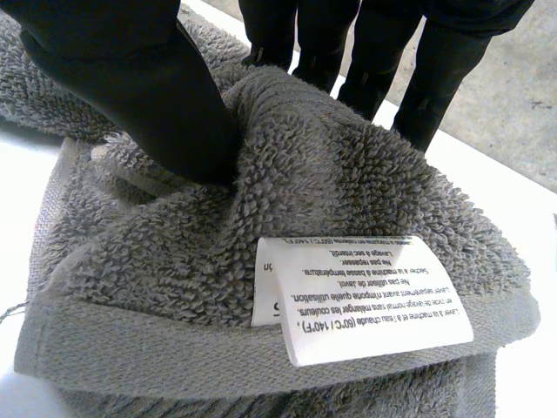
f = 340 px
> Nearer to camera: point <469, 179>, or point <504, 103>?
point <469, 179>
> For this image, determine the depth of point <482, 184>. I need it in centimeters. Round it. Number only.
42
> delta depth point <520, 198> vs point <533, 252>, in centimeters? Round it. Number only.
15
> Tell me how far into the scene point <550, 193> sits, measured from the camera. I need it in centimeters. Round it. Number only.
57
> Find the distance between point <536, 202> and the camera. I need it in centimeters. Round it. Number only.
47
